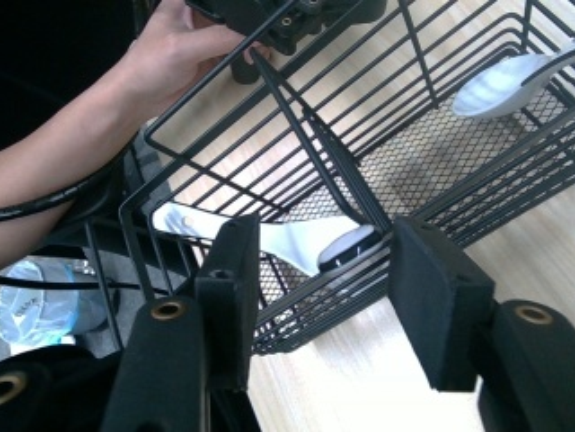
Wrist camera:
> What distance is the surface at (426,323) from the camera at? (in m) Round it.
about 0.08 m
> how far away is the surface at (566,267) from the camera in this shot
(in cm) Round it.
about 20 cm
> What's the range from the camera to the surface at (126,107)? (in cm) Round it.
about 29 cm
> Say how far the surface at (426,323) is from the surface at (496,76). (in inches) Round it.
about 6 in
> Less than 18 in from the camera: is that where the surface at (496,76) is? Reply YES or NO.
YES
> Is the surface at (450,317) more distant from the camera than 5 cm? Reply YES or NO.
YES
